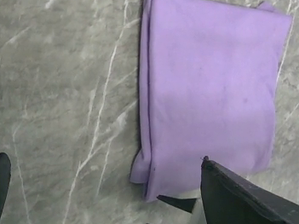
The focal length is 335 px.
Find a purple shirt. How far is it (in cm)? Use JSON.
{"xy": [208, 89], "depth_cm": 38.8}
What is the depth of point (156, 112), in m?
0.344
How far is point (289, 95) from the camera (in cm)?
53.5
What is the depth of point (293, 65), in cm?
52.9
